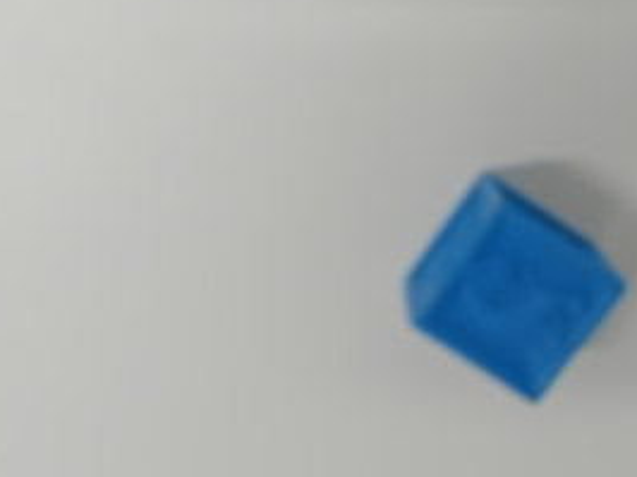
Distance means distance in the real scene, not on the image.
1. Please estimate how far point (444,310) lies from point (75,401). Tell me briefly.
Estimated: 0.156 metres.
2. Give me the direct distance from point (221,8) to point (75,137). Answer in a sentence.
I'd say 0.072 metres.
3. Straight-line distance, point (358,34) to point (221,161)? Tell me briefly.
0.068 metres or so.
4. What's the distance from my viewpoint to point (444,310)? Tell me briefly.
Roughly 0.407 metres.
